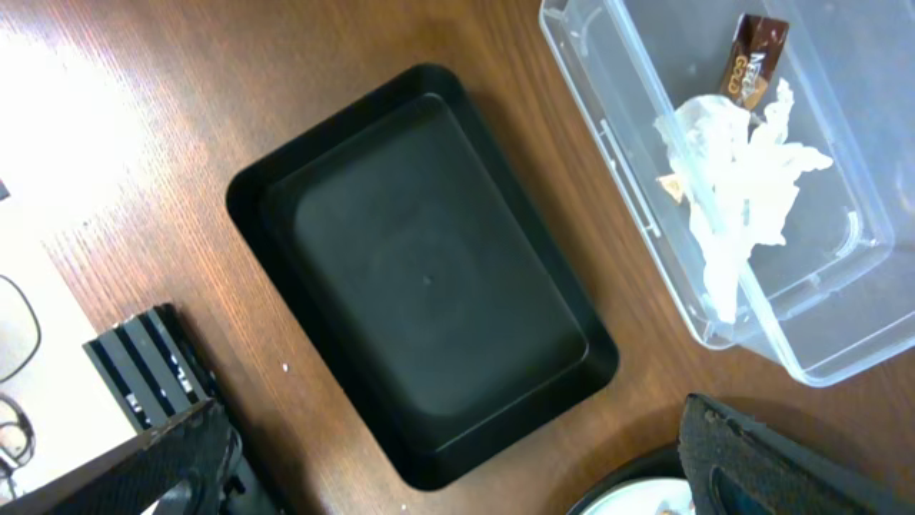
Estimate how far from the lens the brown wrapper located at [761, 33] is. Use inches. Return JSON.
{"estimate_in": 13.9}
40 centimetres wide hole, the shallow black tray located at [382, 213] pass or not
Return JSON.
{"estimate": true}
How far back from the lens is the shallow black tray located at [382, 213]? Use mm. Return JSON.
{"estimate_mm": 362}
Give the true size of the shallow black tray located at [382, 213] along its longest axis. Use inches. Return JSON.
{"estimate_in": 11.2}
